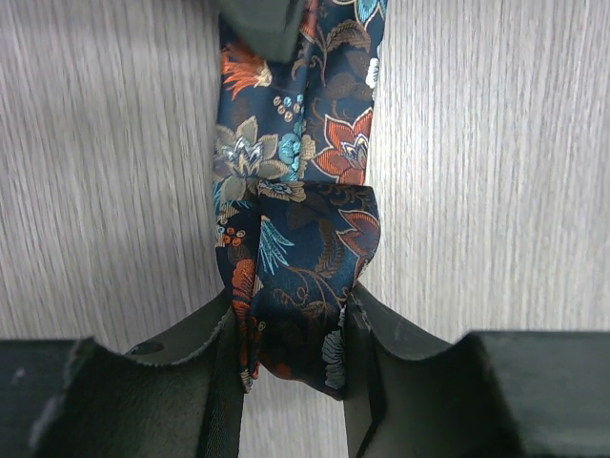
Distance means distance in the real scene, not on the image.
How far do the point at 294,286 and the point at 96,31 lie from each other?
113mm

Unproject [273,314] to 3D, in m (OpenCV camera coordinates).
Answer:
(-0.009, 0.023, 0.102)

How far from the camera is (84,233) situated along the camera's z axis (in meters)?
0.143

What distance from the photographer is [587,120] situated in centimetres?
15.8

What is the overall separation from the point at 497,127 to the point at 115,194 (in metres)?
0.155

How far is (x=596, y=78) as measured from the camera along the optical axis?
0.507ft

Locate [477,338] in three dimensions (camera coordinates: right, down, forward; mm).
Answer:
(18, 11, 38)

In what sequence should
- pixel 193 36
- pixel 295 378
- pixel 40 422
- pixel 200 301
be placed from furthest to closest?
pixel 200 301 → pixel 193 36 → pixel 295 378 → pixel 40 422

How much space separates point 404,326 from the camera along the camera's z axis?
8.9 centimetres

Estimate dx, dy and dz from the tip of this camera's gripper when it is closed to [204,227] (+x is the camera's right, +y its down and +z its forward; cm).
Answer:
(-3.7, -2.0, -0.2)

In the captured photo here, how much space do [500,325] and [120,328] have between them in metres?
0.168

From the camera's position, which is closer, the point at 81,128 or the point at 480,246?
the point at 81,128

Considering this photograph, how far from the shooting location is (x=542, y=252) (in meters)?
0.168

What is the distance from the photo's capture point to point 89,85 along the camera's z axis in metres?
0.133

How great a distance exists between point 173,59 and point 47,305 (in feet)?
0.353

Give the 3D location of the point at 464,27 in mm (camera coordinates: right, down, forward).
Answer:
(62, -79, 144)

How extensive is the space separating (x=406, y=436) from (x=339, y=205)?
69 millimetres

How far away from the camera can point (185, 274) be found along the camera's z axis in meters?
0.150

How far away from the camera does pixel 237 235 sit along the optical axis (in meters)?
0.106

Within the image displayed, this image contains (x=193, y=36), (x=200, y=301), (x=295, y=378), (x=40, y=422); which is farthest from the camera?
(x=200, y=301)

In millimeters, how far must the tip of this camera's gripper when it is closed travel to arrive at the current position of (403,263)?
47

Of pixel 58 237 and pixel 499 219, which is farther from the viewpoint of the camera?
pixel 499 219

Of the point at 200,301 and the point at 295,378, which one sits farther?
the point at 200,301

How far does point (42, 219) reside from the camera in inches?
5.52

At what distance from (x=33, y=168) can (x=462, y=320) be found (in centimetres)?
18.6

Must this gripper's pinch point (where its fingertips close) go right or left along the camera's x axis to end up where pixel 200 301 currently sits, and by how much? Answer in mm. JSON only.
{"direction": "left", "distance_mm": 40}

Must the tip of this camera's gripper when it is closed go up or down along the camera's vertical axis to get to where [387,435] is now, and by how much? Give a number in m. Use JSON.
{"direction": "down", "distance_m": 0.019}
